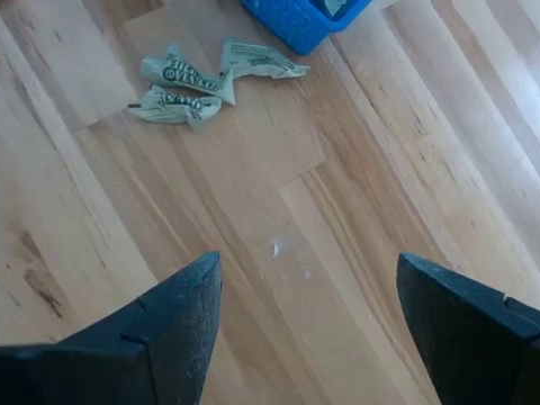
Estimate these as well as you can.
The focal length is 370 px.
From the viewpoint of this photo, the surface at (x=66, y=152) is 21.0 cm away.
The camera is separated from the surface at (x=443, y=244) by 24.2 cm.
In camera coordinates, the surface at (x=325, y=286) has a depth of 22.4 cm.
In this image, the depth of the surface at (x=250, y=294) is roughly 21.6 cm.
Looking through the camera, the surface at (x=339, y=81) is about 24.6 cm away.
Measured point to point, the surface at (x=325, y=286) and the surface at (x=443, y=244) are 8.8 cm apart.
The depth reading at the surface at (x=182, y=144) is 22.2 cm.
